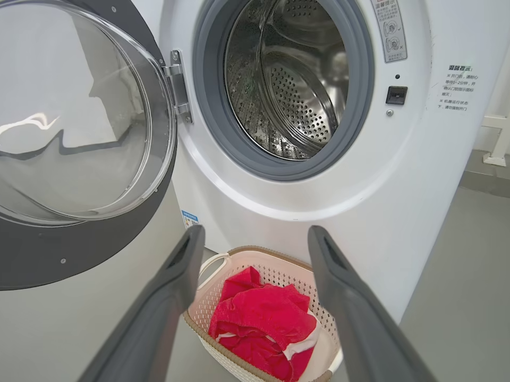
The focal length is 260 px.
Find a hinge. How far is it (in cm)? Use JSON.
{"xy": [179, 85], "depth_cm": 52.2}
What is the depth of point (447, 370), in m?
0.48
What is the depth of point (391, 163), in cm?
36.8
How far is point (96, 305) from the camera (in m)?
0.69
